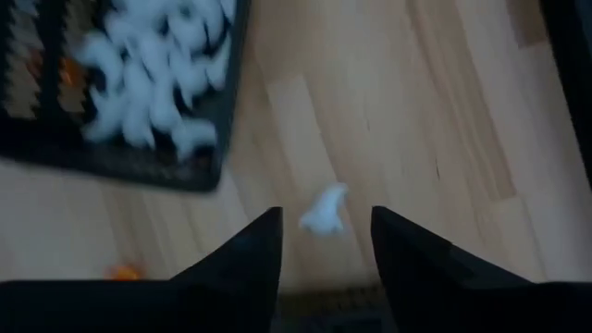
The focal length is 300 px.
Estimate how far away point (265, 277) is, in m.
0.086
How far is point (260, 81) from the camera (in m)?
0.175
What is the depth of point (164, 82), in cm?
16.5
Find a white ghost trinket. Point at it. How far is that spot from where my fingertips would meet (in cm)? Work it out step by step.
Where the fingertips would meet: pixel (328, 218), depth ≈ 10.9 cm
White ghost trinket: pixel (323, 212), depth ≈ 17.6 cm
Ahead = object depth - fingertip depth = 17.6 - 10.9 = 6.7 cm
Right of the fingertips ≈ 0.4 cm
Down from the fingertips ≈ 0.8 cm
Straight-line distance = √(ahead² + right² + down²) = √(6.7² + 0.4² + 0.8²) = 6.8 cm
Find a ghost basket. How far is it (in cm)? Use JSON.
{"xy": [121, 162], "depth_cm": 14.0}
